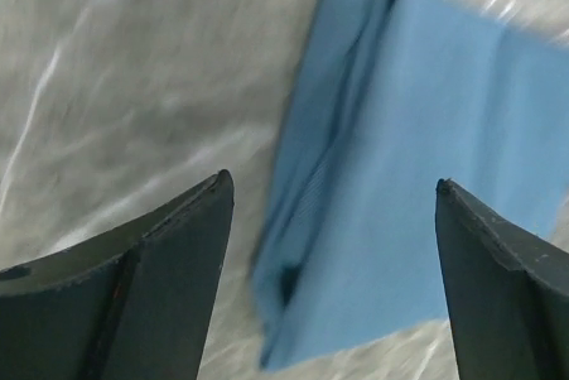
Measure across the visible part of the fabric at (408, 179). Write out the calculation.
Real span ≈ 18.4 cm
Edge pixels: (340, 348), (476, 14)
Span in pixels = sqrt((476 - 340)^2 + (348 - 14)^2) = 361 px
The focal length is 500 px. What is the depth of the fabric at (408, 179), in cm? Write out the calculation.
Distance from the camera = focal length * real span / span in pixels = 500 * 18.4 / 361 = 25.5 cm
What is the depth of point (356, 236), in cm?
24.0
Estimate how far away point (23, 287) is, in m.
0.06
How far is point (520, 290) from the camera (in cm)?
7.5
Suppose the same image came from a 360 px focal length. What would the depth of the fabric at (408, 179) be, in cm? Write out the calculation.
Distance from the camera = focal length * real span / span in pixels = 360 * 18.4 / 361 = 18.3 cm
